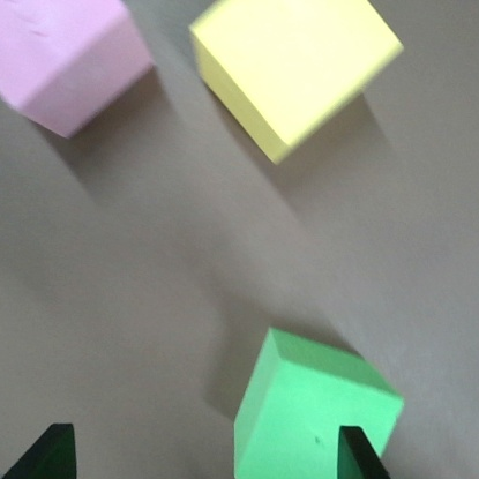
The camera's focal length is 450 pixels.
Operator: Is a small leftward camera yaw a good way to centre the pink block near [60, 58]?
Robot: yes
Operator: Suppose a bug flipped the camera feed horizontally. Would the pink block near [60, 58] then show up to the left or right of the green block near [308, 389]?
Robot: right
